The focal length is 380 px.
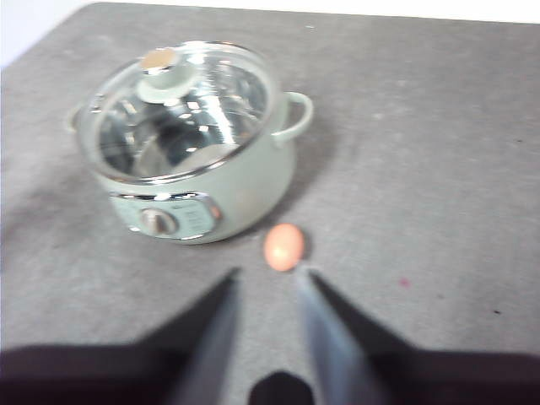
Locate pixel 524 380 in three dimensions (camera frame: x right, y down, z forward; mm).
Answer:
(35, 26, 54)

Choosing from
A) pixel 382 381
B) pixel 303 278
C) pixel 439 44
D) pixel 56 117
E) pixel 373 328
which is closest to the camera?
pixel 382 381

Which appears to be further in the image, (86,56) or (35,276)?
(86,56)

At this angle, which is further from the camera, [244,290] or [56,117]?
[56,117]

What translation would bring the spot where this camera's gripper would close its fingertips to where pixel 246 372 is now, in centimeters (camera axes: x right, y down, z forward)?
(-3.0, 14.5, 24.7)

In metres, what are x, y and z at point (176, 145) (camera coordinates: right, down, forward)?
(-0.143, -0.080, 0.543)

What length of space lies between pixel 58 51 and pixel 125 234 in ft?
1.89

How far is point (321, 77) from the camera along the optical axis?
64.2 cm

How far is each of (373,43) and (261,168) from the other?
1.318ft

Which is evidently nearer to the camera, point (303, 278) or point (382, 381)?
point (382, 381)

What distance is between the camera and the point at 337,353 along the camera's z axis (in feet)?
0.29

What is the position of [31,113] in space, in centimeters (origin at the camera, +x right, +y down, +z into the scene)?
(-46.0, -16.5, 71.6)

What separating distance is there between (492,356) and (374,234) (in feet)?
1.31

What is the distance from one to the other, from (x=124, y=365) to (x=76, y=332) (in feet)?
1.49

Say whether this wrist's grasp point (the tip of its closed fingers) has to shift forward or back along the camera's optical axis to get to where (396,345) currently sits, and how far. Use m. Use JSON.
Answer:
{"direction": "back", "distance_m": 0.051}

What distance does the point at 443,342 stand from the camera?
36.7 centimetres

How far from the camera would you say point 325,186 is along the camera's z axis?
19.85 inches

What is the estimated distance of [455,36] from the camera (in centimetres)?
64.3

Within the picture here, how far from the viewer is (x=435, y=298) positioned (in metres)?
0.39

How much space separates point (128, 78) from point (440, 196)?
409 millimetres

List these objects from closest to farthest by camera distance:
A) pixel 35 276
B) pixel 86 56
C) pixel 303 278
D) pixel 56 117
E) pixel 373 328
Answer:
pixel 373 328 → pixel 303 278 → pixel 35 276 → pixel 56 117 → pixel 86 56

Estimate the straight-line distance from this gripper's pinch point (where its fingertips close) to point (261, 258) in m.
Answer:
0.33

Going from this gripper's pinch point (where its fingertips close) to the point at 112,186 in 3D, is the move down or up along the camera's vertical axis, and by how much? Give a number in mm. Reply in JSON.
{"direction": "up", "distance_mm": 41}

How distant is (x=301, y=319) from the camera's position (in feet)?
1.32

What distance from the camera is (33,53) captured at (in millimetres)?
856

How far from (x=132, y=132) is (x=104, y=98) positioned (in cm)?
5.6

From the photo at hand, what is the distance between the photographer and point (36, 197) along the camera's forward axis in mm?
579
